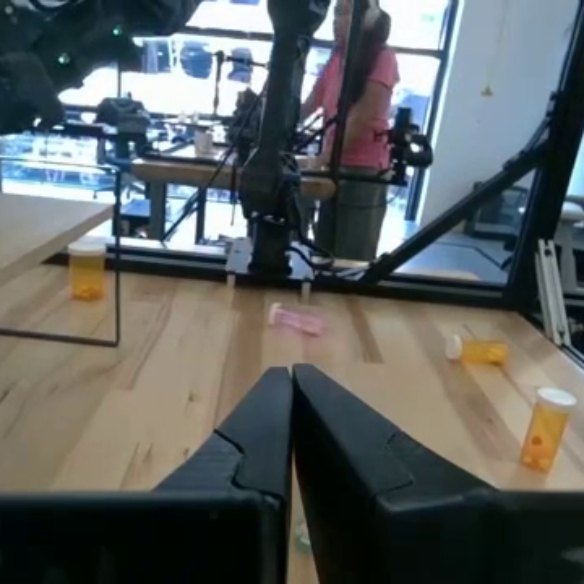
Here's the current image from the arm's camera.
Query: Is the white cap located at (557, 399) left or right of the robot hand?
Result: right
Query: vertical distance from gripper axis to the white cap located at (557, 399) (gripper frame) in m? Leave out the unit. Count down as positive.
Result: 0.147
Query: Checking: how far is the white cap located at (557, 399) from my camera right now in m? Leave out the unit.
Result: 0.384
